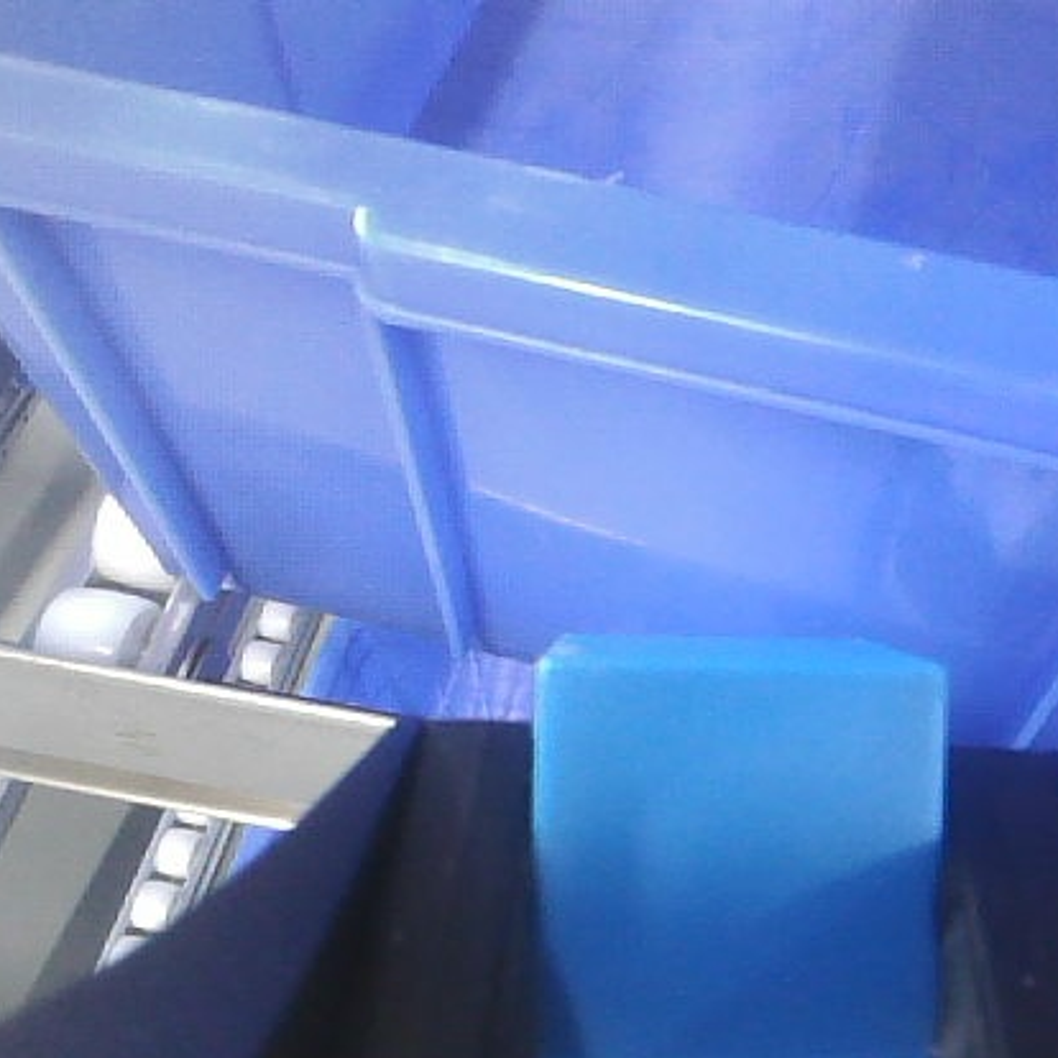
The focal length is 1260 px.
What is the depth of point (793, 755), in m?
0.101
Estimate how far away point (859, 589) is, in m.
0.253
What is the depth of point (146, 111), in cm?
18.9
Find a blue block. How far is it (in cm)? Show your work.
Position in the image: (742, 790)
Edges: (537, 854), (936, 854)
Span in the image = 936 - 537 = 399 px
True span: about 3.2 cm
Depth = focal length * true span / span in the image = 1260 * 3.2 / 399 = 10.1 cm
